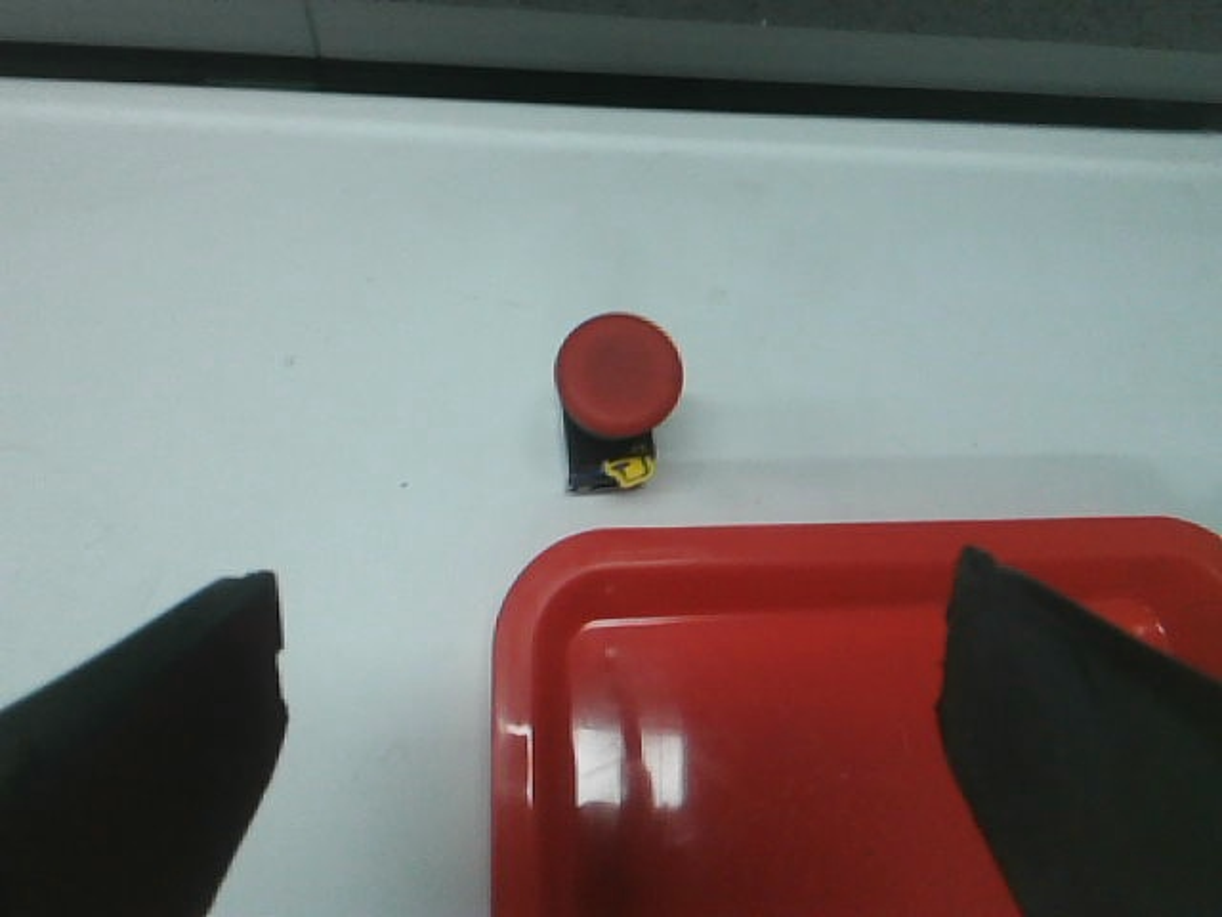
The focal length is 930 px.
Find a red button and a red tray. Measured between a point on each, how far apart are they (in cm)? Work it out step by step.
Red button: at (617, 363), depth ≈ 28.1 cm
Red tray: at (718, 746), depth ≈ 31.5 cm
Difference across the image ≈ 13.1 cm
Depth difference = 31.5 - 28.1 = 3.4 cm
Total distance = √(difference across the image² + depth difference²) = √(13.1² + 3.4²) = 13.5 cm
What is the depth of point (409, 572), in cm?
32.7
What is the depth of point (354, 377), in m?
0.350
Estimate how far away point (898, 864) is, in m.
0.307
